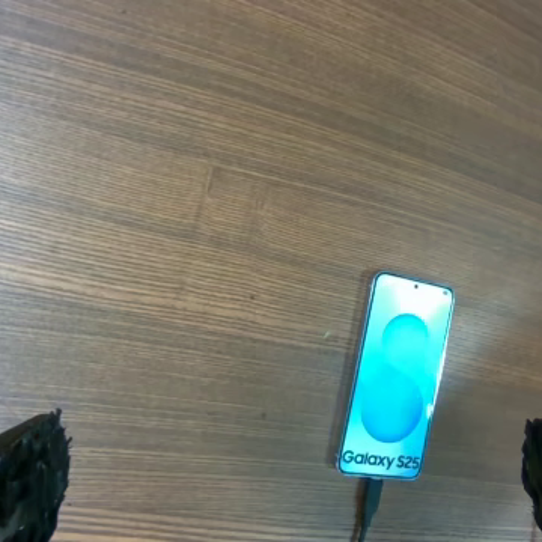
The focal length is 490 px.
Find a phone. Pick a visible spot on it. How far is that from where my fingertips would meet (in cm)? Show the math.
Where the fingertips would meet: pixel (300, 445), depth ≈ 9.5 cm
Phone: pixel (410, 303), depth ≈ 35.9 cm
Ahead = object depth - fingertip depth = 35.9 - 9.5 = 26.4 cm
Right of the fingertips ≈ 7.8 cm
Down from the fingertips ≈ -1.1 cm
Total distance = √(ahead² + right² + down²) = √(26.4² + 7.8² + (-1.1)²) = 27.6 cm
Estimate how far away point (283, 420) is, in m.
0.334
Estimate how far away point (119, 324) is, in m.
0.296
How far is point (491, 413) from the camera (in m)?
0.398
